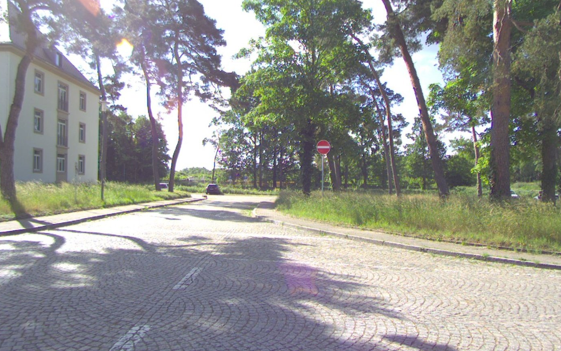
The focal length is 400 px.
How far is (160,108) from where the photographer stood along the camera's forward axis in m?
42.9

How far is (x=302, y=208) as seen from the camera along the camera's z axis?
1793 centimetres

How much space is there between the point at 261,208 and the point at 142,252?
13.7m

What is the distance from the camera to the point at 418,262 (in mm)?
8234

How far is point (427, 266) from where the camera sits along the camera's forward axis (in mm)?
7905

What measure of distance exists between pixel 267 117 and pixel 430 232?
10.2 m

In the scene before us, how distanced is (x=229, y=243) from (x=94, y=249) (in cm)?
303

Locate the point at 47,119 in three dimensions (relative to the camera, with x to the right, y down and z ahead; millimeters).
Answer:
(-22752, -5223, 37335)

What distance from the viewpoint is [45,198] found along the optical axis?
1634 centimetres

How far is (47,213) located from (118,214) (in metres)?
2.67

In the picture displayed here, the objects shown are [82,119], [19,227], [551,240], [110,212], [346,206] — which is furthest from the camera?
[82,119]

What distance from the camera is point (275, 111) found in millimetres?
20484

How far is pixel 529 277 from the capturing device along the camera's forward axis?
7.21 m

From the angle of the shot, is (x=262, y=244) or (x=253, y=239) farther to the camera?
(x=253, y=239)

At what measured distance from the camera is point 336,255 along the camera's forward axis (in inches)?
331

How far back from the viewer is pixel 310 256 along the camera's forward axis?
823 cm

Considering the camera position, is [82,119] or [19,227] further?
[82,119]

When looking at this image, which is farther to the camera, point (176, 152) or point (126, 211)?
point (176, 152)

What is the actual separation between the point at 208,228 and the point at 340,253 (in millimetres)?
4756

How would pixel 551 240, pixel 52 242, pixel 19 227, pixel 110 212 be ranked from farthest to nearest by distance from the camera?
pixel 110 212, pixel 19 227, pixel 551 240, pixel 52 242

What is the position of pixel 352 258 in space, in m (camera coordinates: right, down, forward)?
(1.46, 1.63, 8.26)

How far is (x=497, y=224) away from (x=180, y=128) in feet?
103

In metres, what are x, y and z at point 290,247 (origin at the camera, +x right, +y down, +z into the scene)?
(0.21, 1.64, 9.33)
